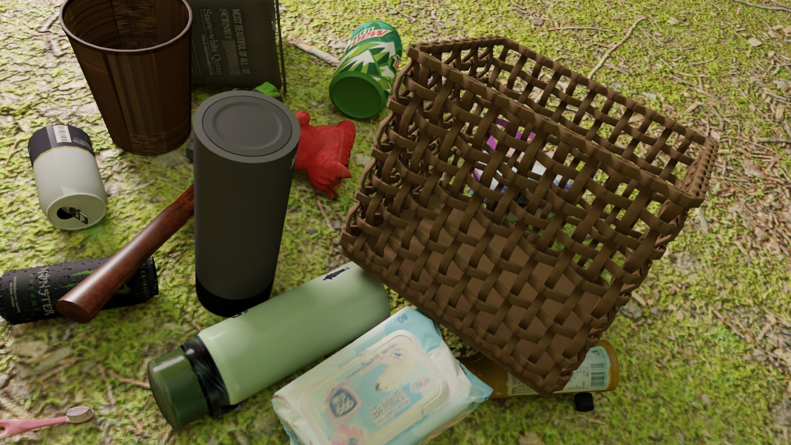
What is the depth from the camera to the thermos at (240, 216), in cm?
53.5
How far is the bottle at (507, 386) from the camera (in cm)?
58.5
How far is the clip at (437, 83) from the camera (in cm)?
89.7
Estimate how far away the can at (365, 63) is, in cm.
83.1
